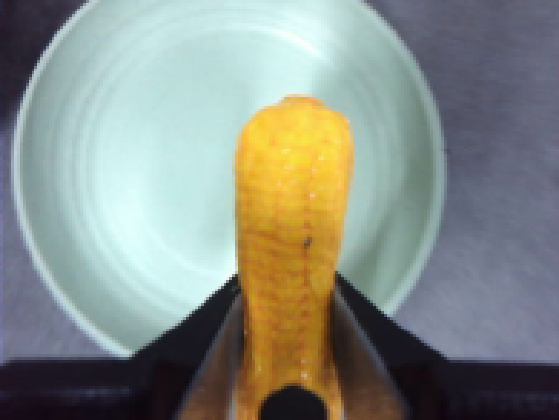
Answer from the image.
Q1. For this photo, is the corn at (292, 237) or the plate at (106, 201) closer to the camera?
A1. the corn

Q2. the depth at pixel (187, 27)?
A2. roughly 0.201 m

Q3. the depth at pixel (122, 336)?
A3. roughly 0.191 m

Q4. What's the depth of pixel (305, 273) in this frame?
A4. roughly 0.106 m

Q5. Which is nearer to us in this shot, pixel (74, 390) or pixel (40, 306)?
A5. pixel (74, 390)

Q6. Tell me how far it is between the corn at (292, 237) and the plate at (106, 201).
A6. roughly 0.140 m

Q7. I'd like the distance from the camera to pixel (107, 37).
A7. roughly 0.192 m

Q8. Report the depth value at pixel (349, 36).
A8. roughly 0.200 m

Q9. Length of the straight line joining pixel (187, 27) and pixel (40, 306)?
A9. roughly 0.165 m

